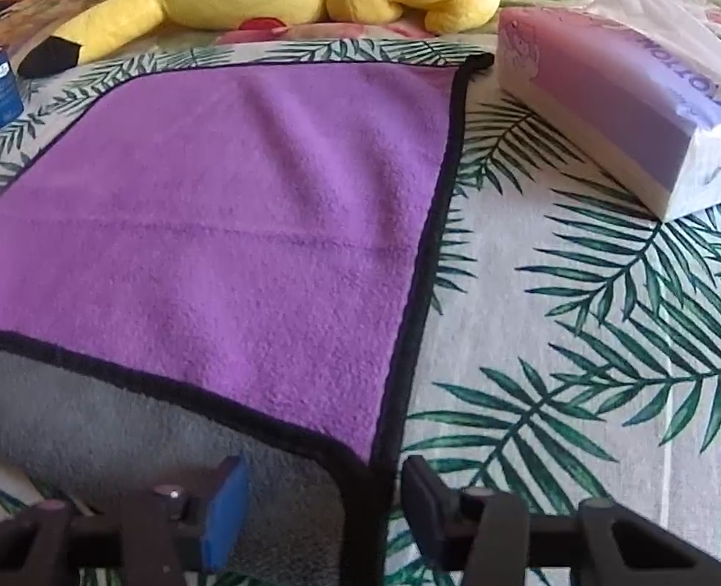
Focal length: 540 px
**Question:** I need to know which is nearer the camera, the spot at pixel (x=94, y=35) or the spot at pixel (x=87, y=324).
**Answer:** the spot at pixel (x=87, y=324)

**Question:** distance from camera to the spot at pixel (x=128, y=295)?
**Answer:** roughly 0.218 meters

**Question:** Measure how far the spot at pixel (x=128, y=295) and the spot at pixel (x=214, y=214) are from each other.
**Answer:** roughly 0.056 meters

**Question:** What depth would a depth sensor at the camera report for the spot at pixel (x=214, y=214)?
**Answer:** roughly 0.246 meters

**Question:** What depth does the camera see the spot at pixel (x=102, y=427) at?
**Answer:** roughly 0.161 meters

